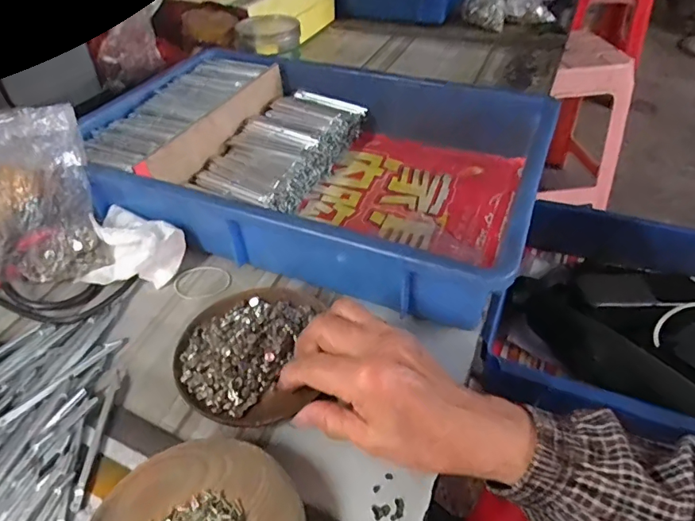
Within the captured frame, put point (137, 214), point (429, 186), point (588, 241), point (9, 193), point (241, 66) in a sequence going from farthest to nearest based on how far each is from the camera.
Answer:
point (588, 241)
point (241, 66)
point (429, 186)
point (137, 214)
point (9, 193)

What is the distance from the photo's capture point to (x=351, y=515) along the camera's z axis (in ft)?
0.903

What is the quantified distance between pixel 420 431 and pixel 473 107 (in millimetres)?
378

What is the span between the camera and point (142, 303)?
398 millimetres

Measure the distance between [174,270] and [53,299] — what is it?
10.2cm

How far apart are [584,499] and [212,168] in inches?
16.02

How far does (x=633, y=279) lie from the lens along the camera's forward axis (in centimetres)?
55.7

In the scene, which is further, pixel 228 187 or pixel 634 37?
pixel 634 37

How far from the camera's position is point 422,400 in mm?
263

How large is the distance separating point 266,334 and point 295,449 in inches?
3.23

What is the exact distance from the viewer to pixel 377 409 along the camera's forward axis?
26.6 centimetres

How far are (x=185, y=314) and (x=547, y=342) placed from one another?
1.259 ft

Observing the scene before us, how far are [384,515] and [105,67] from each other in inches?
23.61

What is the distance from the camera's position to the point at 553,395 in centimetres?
45.4

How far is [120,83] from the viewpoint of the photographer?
625mm

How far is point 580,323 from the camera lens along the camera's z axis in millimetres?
506

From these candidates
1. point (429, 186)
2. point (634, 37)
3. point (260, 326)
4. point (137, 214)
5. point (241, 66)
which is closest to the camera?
point (260, 326)

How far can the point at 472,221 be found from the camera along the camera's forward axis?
0.461m

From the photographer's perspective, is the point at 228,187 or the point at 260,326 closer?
the point at 260,326

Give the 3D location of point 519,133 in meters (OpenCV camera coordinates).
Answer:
(0.178, -0.132, 0.501)

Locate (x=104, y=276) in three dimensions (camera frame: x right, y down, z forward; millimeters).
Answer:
(-210, 14, 417)

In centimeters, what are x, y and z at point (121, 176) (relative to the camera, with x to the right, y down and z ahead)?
(-19.1, -7.1, 40.9)

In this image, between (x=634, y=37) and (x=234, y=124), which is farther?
(x=634, y=37)
